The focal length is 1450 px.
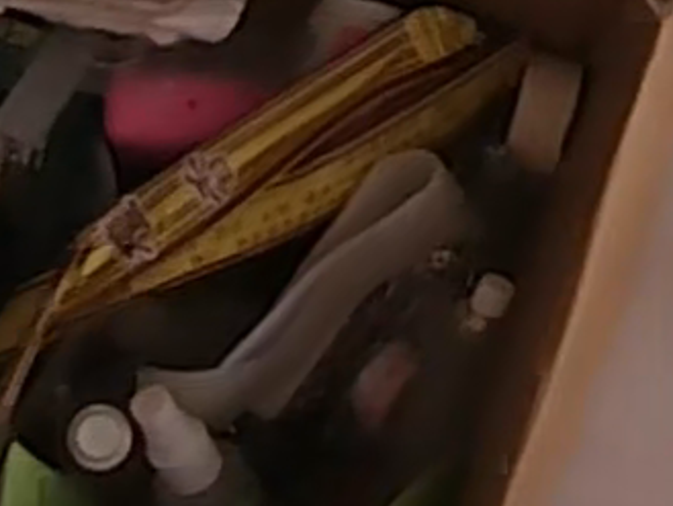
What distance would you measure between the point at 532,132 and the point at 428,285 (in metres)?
0.072

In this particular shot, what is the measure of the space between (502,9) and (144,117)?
13.9cm

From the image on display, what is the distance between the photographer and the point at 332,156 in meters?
0.528

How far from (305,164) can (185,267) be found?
0.188 ft

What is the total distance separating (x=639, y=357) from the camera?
1.902 ft

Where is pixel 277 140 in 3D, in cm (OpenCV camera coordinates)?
(-2.2, -4.1, 52.2)

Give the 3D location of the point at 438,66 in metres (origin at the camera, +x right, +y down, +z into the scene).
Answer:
(0.038, -0.069, 0.534)

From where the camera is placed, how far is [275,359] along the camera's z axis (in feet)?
1.700

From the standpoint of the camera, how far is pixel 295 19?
554 millimetres

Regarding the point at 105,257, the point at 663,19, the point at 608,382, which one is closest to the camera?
the point at 663,19

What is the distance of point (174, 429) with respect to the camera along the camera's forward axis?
49.2 centimetres

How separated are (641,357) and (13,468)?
26.0 centimetres

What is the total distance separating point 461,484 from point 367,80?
0.147 m

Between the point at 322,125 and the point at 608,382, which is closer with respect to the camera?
the point at 322,125

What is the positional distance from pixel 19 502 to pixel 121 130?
15.6 cm

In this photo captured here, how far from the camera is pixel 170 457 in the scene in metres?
0.496

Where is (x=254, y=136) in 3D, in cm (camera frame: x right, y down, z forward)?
(-3.0, -4.2, 52.1)

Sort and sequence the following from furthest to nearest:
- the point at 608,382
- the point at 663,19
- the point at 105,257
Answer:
1. the point at 608,382
2. the point at 105,257
3. the point at 663,19

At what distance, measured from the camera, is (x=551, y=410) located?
0.455 metres

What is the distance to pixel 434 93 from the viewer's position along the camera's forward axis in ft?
1.767

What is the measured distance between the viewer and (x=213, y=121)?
21.04 inches

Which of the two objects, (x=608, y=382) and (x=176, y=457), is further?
(x=608, y=382)
